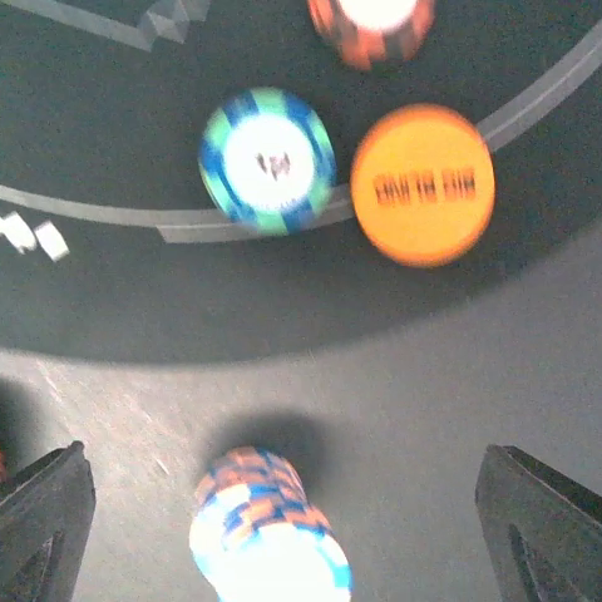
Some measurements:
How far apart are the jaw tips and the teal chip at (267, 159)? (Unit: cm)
9.5 cm.
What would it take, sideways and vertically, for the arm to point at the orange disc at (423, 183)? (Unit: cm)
Right: 4.6 cm and up: 3.6 cm.
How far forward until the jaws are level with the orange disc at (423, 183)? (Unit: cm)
9.3 cm.
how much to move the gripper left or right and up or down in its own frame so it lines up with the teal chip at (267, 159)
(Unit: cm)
Left: 0.6 cm and up: 4.5 cm.
